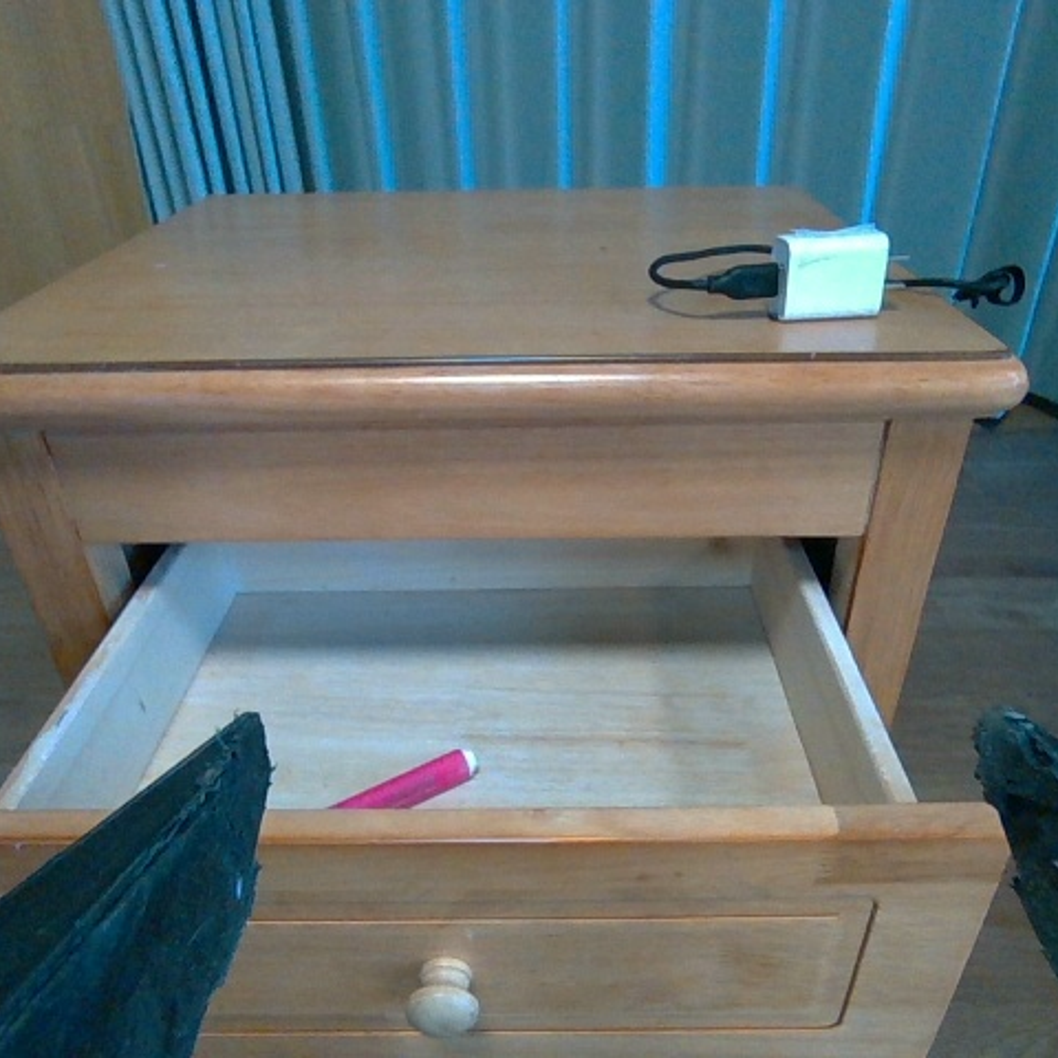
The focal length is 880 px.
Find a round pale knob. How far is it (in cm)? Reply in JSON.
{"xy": [444, 1008], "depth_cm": 29.1}
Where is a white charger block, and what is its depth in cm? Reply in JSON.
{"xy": [832, 270], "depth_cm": 40.2}
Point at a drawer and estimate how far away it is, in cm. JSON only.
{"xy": [688, 858], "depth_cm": 28.0}
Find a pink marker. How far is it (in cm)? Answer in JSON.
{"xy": [419, 783], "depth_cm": 42.0}
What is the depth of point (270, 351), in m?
0.387
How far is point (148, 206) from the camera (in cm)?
138.3
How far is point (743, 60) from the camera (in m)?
1.332
